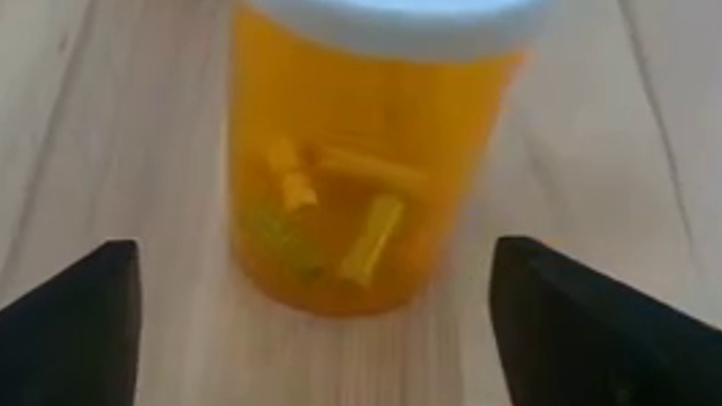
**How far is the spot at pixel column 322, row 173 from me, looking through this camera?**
around 121mm

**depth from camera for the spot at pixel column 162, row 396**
around 134mm

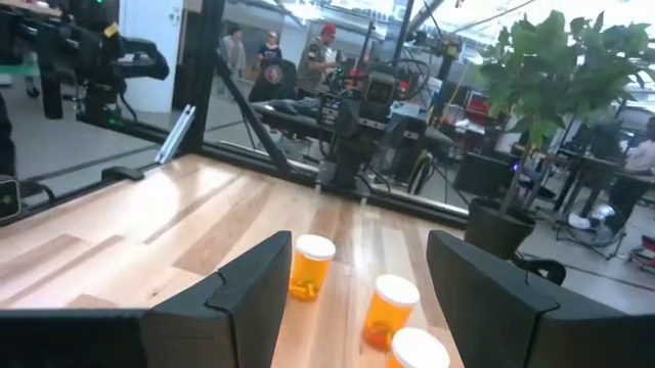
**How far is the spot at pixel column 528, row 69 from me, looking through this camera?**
around 514mm

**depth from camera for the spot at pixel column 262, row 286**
around 75mm

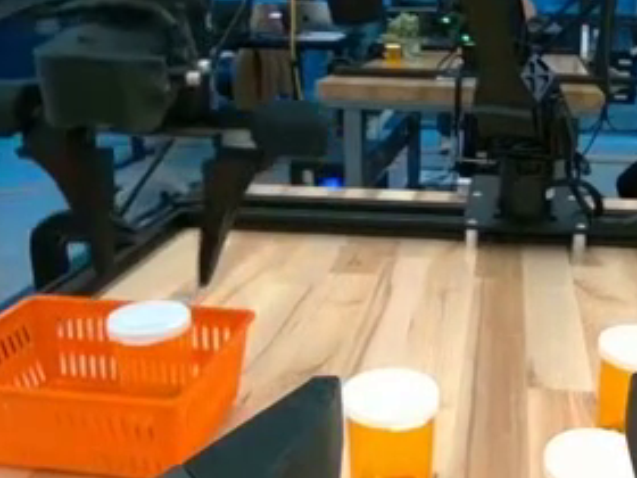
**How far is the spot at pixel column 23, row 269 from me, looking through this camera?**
around 3099mm

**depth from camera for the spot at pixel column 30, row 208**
around 3884mm

